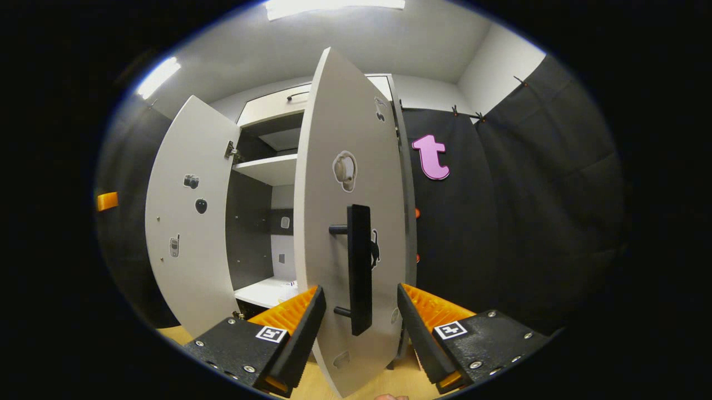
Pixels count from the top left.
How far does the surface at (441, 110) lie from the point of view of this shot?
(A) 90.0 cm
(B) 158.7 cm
A
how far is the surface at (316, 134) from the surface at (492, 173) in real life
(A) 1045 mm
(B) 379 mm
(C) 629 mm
A
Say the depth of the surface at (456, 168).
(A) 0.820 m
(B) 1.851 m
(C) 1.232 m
A
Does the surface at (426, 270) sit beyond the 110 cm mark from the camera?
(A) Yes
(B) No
B
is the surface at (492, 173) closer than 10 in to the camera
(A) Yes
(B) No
B
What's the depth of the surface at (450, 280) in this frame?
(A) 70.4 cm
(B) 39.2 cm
A
